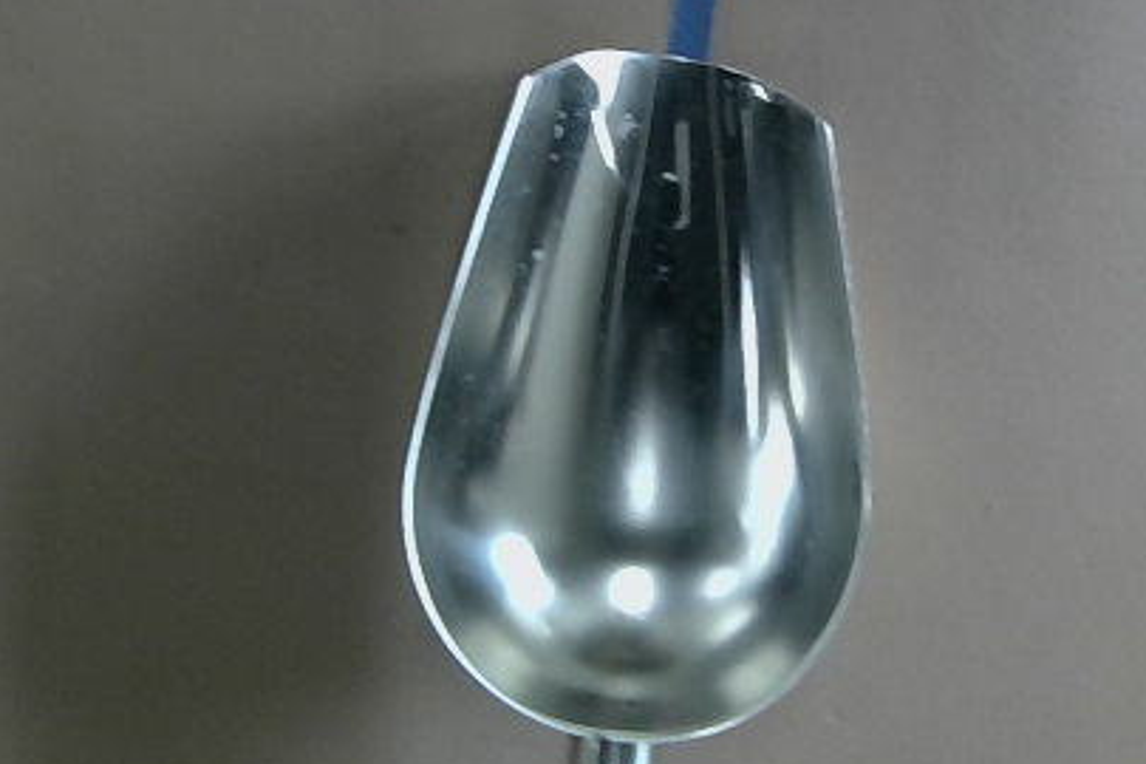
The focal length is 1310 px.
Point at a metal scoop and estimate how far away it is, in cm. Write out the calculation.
Location: (640, 493)
Edge pixels: (410, 448), (856, 554)
Apparent span = sqrt((856 - 410)^2 + (554 - 448)^2) = 458 px
Real span: about 9.7 cm
Distance from the camera = focal length * real span / apparent span = 1310 * 9.7 / 458 = 27.7 cm
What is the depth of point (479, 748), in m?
0.32
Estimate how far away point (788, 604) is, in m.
0.28
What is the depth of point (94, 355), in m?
0.30
